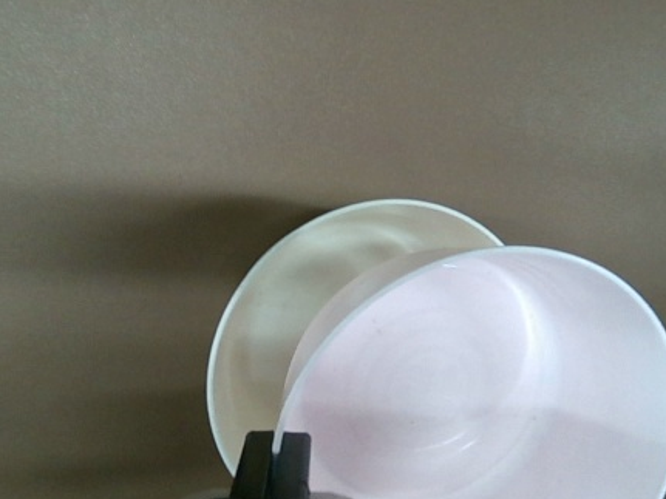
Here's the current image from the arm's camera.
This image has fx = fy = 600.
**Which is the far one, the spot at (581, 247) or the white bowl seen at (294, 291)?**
The spot at (581, 247) is deeper.

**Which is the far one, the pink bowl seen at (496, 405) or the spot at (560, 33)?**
The spot at (560, 33) is deeper.

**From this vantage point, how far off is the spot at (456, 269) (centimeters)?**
Roughly 19.2 cm.

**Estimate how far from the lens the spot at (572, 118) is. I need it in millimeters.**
254 mm from the camera.

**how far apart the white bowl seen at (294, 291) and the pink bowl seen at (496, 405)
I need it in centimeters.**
Roughly 8.2 cm.

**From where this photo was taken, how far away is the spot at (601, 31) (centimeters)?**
Somewhere near 25.0 cm.

